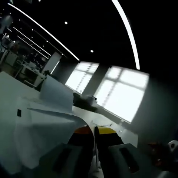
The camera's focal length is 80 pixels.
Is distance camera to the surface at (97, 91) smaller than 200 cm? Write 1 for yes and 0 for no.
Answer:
0
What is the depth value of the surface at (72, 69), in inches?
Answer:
About 197.3 in
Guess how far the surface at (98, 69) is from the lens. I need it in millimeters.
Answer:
About 3646 mm
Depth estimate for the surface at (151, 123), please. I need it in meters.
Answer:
About 1.519 m
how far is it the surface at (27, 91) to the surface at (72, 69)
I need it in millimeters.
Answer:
About 4620 mm
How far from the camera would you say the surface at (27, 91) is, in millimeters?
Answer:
About 613 mm
